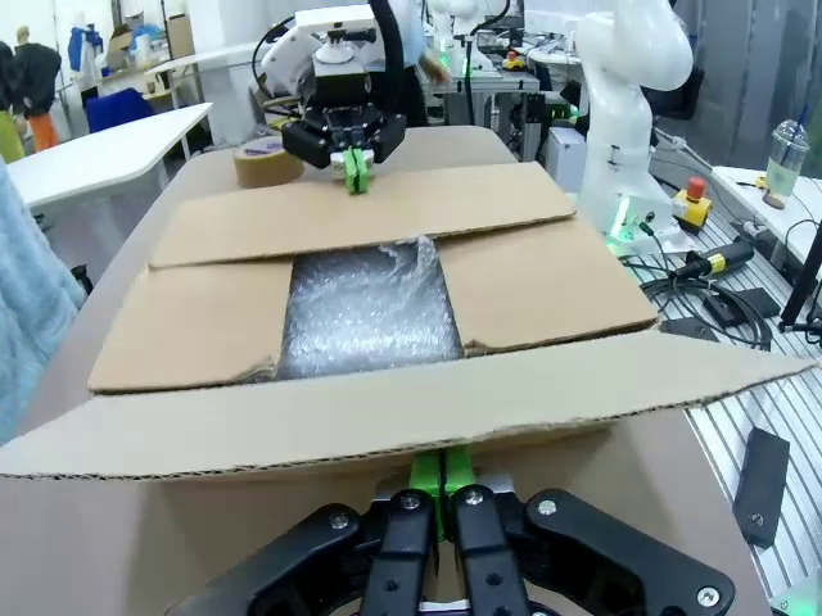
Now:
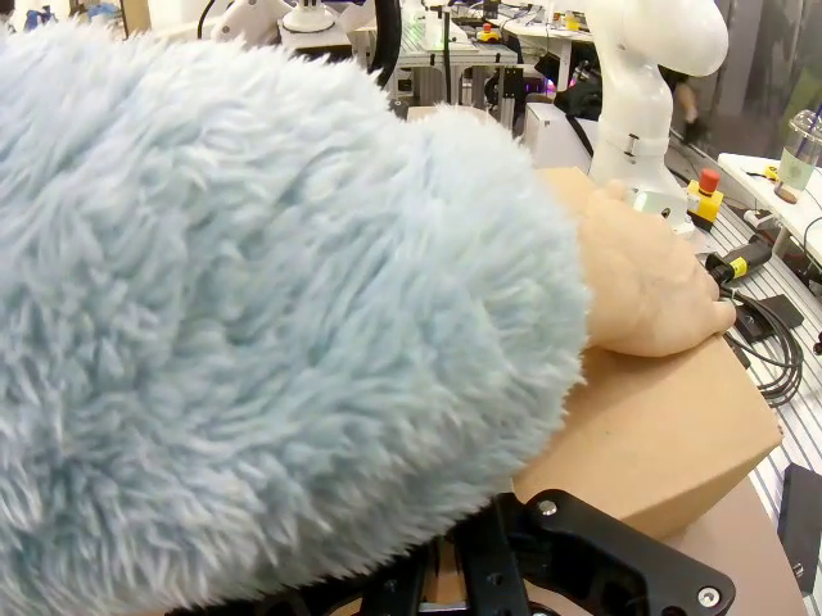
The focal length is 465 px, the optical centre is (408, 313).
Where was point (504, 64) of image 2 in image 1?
[526, 91]
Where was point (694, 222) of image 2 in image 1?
[680, 226]
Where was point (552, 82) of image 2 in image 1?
[576, 108]
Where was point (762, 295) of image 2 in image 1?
[740, 288]
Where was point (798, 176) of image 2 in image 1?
[782, 182]
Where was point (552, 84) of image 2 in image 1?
[576, 109]
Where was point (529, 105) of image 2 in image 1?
[551, 130]
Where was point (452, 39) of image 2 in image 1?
[478, 66]
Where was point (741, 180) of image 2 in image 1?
[731, 189]
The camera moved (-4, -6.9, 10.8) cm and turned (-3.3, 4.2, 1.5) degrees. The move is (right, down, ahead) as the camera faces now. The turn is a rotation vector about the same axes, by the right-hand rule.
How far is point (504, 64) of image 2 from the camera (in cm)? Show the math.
Match in image 1: (526, 91)
Lens distortion: too large to triangulate
Estimated depth ≈ 186.3 cm
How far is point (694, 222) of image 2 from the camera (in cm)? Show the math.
Match in image 1: (680, 226)
Lens distortion: too large to triangulate
Estimated depth ≈ 73.4 cm
